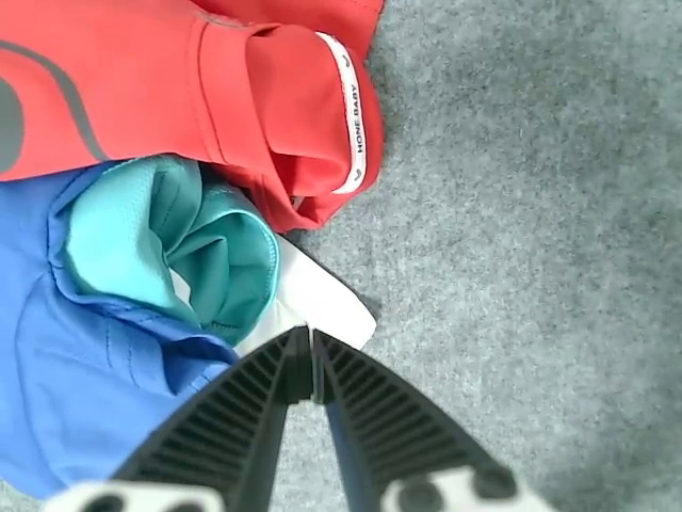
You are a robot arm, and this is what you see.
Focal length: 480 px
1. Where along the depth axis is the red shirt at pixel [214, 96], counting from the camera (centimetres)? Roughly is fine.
The red shirt at pixel [214, 96] sits about 16 cm away.
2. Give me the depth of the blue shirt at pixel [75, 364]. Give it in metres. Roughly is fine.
0.17 m from the camera.
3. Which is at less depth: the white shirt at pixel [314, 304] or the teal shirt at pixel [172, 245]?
The teal shirt, it seems.
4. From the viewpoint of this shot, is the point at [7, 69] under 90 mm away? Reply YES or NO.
NO
